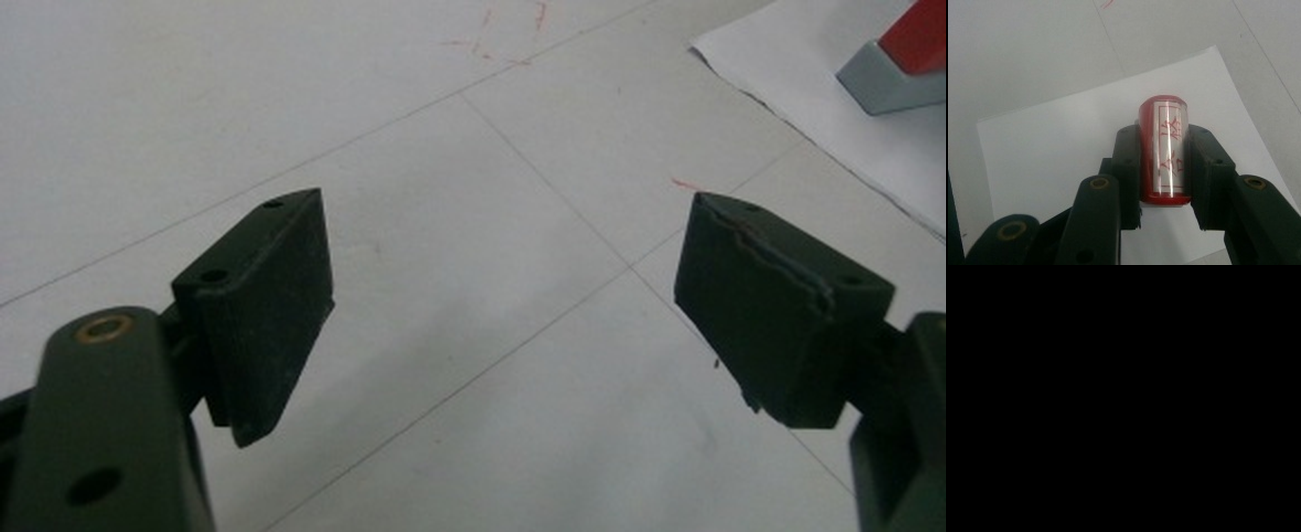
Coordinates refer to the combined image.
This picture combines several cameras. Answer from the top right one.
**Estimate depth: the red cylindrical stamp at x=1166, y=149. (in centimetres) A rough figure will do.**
9 cm

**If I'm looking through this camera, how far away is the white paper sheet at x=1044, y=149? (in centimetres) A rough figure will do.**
13 cm

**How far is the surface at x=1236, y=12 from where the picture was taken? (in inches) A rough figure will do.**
6 in

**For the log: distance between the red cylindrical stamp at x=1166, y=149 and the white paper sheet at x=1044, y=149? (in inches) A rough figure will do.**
3 in

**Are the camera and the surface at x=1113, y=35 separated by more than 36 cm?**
no

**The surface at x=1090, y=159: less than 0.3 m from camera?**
yes

